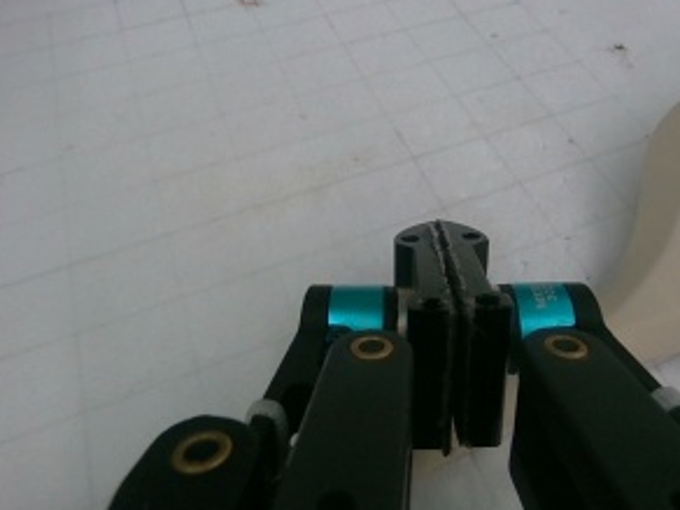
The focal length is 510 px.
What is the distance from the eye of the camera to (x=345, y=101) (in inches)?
6.38

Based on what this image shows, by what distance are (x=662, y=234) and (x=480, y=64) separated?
3.45 inches

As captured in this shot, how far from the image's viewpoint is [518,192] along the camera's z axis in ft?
0.449

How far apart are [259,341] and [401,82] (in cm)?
9.8

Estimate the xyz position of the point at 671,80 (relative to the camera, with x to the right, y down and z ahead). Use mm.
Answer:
(111, -58, 158)

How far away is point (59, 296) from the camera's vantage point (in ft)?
0.425

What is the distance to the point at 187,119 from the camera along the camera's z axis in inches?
6.36

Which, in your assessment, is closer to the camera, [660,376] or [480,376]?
[480,376]

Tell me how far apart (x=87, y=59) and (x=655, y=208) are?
0.186 meters

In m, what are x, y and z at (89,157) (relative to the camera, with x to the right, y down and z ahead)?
(-0.073, -0.029, 0.155)

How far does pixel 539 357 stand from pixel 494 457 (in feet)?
0.155

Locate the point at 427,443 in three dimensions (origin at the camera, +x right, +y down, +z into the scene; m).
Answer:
(0.013, 0.028, 0.076)

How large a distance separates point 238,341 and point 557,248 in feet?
0.270

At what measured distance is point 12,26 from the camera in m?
0.197

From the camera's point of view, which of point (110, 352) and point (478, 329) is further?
point (110, 352)

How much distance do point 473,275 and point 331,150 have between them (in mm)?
86

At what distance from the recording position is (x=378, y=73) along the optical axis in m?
0.168

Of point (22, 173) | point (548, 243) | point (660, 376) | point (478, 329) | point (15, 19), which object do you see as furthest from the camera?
point (15, 19)

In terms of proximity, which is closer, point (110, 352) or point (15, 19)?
point (110, 352)

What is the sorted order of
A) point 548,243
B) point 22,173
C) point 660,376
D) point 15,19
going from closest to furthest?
point 660,376 → point 548,243 → point 22,173 → point 15,19

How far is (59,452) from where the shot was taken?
109 millimetres

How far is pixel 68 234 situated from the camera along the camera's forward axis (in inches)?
5.52

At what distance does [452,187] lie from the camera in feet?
0.457
